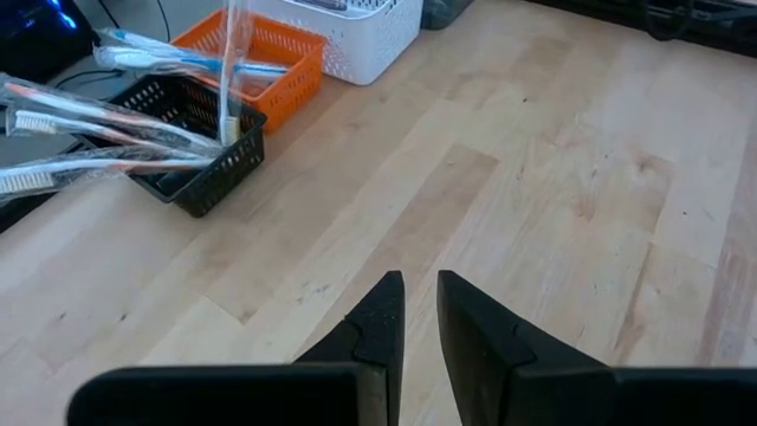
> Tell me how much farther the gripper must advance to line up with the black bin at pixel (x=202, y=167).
Approximately 9.2 inches.
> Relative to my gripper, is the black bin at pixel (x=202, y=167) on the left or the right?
Confirmed: left.
